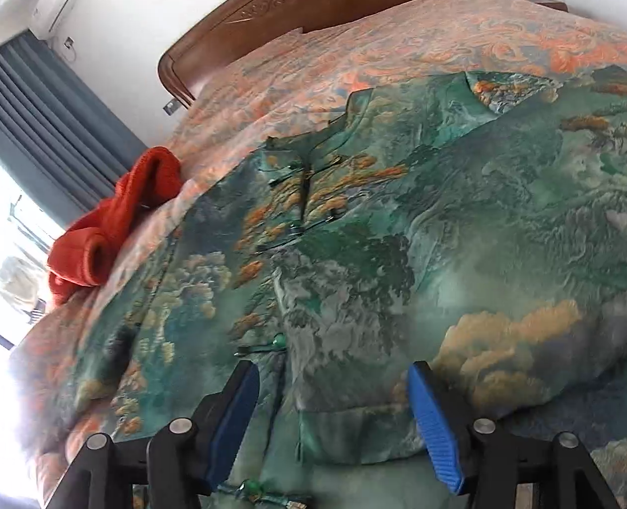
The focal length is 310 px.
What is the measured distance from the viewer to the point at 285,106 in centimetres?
50.4

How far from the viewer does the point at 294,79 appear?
739 millimetres

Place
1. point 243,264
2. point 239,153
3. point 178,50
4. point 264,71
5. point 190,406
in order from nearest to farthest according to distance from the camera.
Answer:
1. point 190,406
2. point 243,264
3. point 239,153
4. point 264,71
5. point 178,50

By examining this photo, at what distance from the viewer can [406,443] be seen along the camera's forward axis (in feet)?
0.315

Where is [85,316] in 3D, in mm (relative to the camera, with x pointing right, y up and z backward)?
(-491, -117, -511)

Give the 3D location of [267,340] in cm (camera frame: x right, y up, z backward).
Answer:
(-2.9, -5.3, -18.4)

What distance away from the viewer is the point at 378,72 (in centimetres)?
38.1

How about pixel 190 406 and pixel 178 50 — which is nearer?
pixel 190 406

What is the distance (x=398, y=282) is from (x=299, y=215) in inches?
5.38

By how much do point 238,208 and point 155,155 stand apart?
1.478 ft

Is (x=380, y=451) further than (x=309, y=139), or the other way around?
(x=309, y=139)

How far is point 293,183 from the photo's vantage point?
0.289 meters

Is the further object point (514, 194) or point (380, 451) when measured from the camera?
point (514, 194)

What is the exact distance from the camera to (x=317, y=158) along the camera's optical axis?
0.980ft

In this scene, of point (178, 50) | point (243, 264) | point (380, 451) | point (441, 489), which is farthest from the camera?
point (178, 50)

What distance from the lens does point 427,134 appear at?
227mm

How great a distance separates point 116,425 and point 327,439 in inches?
8.76

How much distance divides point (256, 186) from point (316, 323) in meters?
0.220

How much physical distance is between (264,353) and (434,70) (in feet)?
1.212

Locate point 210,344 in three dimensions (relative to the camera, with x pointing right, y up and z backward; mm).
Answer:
(-77, -65, -211)

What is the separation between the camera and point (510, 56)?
255mm

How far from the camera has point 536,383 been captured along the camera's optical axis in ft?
0.261

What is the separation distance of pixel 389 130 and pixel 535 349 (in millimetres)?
230
